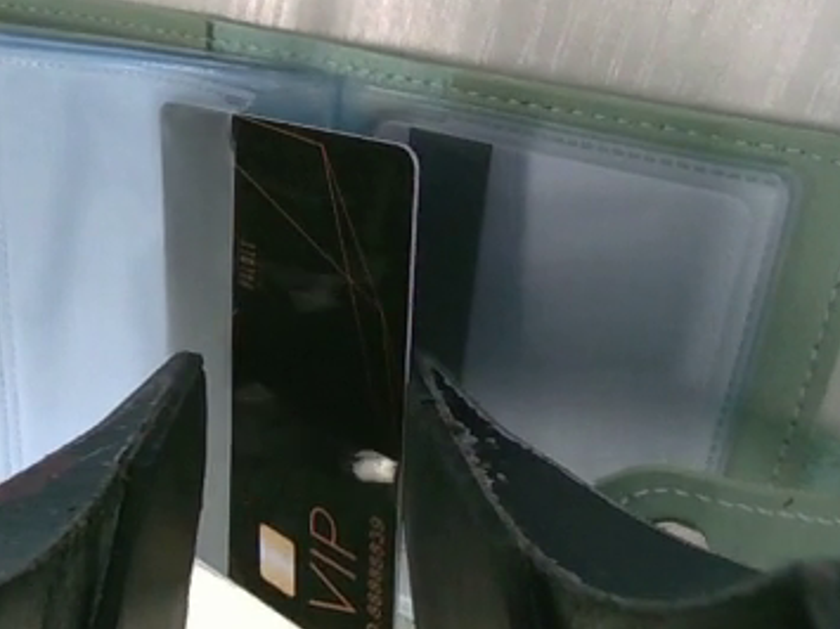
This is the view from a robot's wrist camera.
[request] If the image were flipped top to bottom before planning, on which side, left or right, would the card holder at (611, 261) appear?
[reply] right
[request] To bring the card holder at (611, 261) to the middle of the view, should the image content be dragged left or right?
[reply] left
